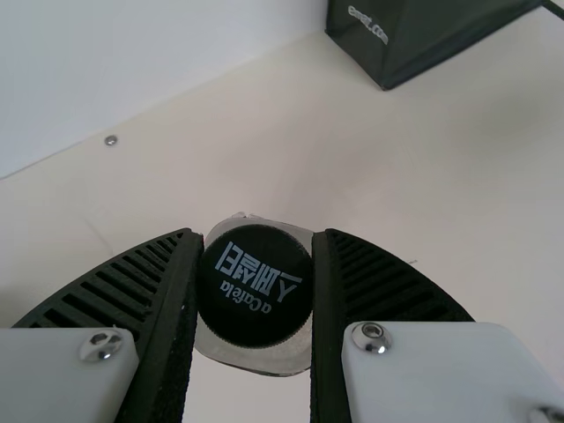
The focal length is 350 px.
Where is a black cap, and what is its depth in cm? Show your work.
Location: (256, 273)
Endpoints: (254, 225), (254, 346)
Apparent size = 346 - 225 = 121 px
Physical size ≈ 3.8 cm
Depth = focal length * physical size / apparent size = 350 * 3.8 / 121 = 11.0 cm
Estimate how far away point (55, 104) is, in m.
0.358
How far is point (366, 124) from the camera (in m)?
0.407
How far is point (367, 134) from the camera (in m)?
0.401
